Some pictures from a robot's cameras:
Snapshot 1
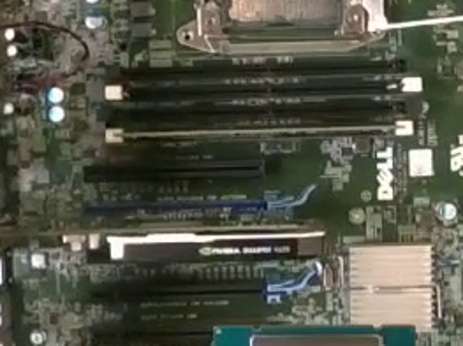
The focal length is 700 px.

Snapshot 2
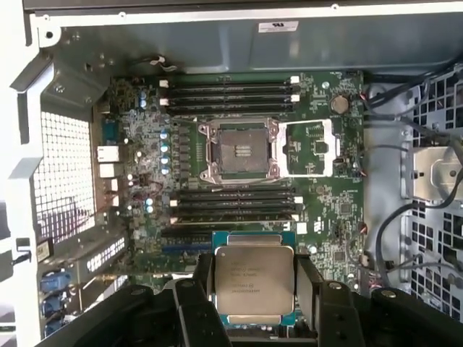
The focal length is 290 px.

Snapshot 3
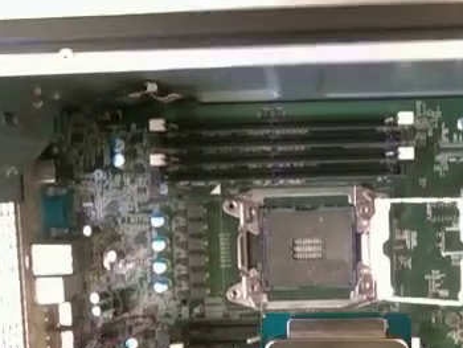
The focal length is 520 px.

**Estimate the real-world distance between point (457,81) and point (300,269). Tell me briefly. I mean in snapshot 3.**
About 14.3cm apart.

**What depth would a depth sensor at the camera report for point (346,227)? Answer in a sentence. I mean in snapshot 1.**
Its depth is about 35.1cm.

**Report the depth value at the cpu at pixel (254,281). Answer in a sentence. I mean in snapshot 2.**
I'd estimate 15.5cm.

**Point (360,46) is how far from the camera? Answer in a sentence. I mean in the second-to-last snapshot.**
It's roughly 26.6cm from the lens.

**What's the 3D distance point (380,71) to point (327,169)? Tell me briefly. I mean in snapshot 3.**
Looks like 8.7cm.

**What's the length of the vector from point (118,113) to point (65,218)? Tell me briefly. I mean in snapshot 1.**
About 6.3cm, straight-line.

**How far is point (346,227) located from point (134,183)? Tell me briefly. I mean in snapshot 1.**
~10.9cm

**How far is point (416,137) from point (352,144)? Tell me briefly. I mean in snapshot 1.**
About 3.2cm apart.

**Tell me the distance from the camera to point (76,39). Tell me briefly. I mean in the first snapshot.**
Close to 35.3cm.

